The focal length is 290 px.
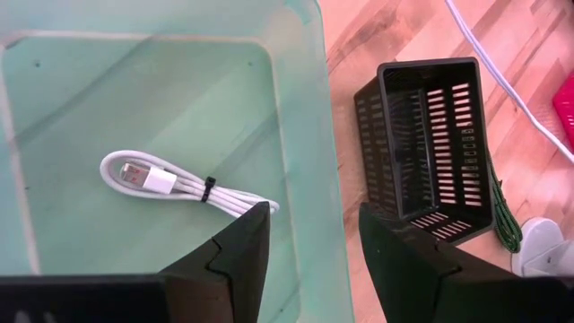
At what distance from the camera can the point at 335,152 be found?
0.258 meters

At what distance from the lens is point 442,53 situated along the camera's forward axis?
30.9 cm

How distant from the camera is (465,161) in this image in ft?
0.886

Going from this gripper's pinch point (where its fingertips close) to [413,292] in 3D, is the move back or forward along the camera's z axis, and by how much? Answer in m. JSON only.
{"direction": "back", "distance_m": 0.041}

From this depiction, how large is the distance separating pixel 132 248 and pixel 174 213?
3.4 cm

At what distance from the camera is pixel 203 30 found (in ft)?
0.688

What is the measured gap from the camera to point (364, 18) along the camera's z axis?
267mm

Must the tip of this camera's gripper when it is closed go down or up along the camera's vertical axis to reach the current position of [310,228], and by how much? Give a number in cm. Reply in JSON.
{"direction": "down", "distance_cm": 3.6}

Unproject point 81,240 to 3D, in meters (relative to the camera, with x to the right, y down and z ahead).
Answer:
(-0.132, 0.048, 0.182)

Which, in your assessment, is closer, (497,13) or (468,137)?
(468,137)

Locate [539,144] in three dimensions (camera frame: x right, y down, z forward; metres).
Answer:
(0.336, -0.026, 0.386)

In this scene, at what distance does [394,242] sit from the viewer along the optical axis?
0.077 meters

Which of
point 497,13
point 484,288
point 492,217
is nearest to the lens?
point 484,288

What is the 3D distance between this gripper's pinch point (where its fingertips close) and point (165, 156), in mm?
135

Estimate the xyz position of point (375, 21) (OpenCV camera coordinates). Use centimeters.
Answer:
(8.1, -13.5, 27.2)

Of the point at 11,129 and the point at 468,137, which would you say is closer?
the point at 11,129

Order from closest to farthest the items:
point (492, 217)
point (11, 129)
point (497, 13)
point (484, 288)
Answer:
point (484, 288) → point (11, 129) → point (492, 217) → point (497, 13)

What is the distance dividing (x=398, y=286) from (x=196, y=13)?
0.216 metres

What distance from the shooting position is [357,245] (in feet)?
0.883

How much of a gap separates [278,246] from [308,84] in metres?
0.137

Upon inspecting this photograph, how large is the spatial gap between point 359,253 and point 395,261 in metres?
0.204

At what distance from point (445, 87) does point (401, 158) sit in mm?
77

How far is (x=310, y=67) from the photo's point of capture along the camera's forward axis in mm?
246

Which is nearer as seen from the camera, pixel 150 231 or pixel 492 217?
pixel 150 231

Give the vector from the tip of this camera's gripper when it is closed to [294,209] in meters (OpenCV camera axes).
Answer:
(-0.006, 0.018, 0.133)

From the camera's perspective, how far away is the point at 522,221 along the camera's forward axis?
374 mm

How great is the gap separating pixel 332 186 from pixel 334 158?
0.081ft
